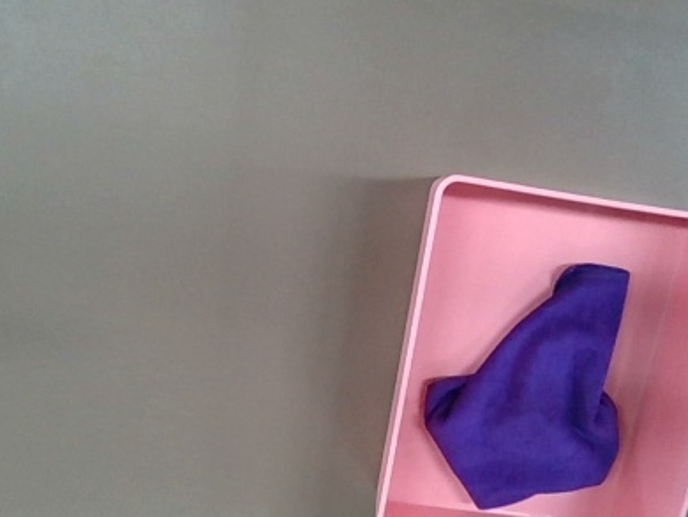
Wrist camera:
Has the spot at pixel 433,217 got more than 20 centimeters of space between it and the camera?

Yes

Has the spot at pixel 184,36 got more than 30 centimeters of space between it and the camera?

Yes

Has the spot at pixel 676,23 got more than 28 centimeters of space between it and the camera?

Yes

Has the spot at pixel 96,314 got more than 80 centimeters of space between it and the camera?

No

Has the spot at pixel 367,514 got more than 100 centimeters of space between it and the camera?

No

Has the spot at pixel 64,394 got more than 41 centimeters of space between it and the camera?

Yes

